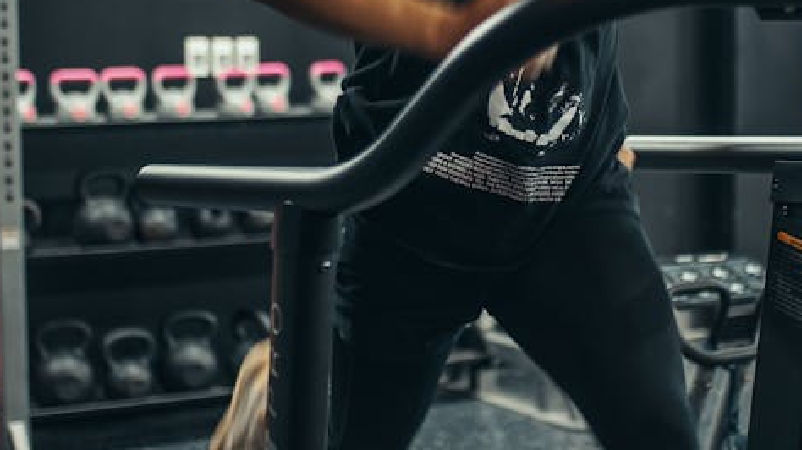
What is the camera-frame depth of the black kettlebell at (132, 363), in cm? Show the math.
Edges: (128, 326), (128, 400)
Real size parallel to the image plane ≈ 23.5 cm
Size in the image = 400 - 326 = 74 px
Focal length ≈ 1710 px
Distance = focal length * real size / size in the image = 1710 * 23.5 / 74 = 543.0 cm
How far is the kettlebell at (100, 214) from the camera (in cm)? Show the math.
Edges: (104, 174), (104, 246)
Real size parallel to the image plane ≈ 23.0 cm
Size in the image = 246 - 174 = 72 px
Distance = focal length * real size / size in the image = 1710 * 23.0 / 72 = 546.2 cm
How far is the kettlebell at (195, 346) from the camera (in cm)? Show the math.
Edges: (193, 310), (193, 393)
Real size parallel to the image plane ≈ 26.6 cm
Size in the image = 393 - 310 = 83 px
Distance = focal length * real size / size in the image = 1710 * 26.6 / 83 = 548.0 cm
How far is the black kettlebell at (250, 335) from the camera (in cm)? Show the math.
Edges: (240, 310), (236, 373)
Real size parallel to the image plane ≈ 21.4 cm
Size in the image = sqrt((240 - 236)^2 + (373 - 310)^2) = 63 px
Distance = focal length * real size / size in the image = 1710 * 21.4 / 63 = 580.9 cm
